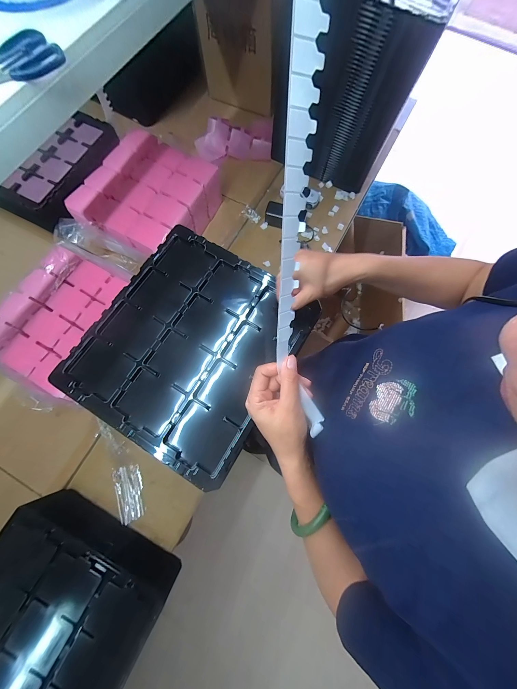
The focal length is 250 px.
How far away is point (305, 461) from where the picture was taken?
313 millimetres

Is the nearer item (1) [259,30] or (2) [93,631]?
(2) [93,631]

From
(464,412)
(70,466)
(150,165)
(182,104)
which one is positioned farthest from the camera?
(182,104)

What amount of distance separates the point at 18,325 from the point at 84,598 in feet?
1.927

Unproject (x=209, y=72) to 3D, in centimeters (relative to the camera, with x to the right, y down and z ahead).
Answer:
(-16.6, -92.4, 84.4)

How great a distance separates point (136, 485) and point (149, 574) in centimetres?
17.9

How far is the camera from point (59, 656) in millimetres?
422

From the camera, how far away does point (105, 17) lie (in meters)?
0.366

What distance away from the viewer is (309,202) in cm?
80.6

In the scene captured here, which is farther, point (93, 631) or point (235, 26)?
point (235, 26)

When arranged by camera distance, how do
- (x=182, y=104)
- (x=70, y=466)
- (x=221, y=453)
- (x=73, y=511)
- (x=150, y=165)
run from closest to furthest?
(x=221, y=453), (x=73, y=511), (x=70, y=466), (x=150, y=165), (x=182, y=104)

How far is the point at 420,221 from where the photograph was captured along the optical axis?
4.215ft

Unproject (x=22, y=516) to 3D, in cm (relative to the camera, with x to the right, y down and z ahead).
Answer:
(-43.9, 32.1, 46.2)

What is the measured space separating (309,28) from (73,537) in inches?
30.84

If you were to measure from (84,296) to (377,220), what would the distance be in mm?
1152

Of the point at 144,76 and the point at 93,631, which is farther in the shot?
the point at 144,76

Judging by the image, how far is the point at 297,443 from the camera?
302mm

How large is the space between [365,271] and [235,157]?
763 mm

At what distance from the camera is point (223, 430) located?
0.408 metres

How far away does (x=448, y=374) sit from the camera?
236 millimetres

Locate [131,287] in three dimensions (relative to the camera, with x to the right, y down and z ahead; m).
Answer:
(-0.235, -0.104, 0.459)

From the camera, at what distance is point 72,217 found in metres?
0.664

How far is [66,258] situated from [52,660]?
0.803 meters
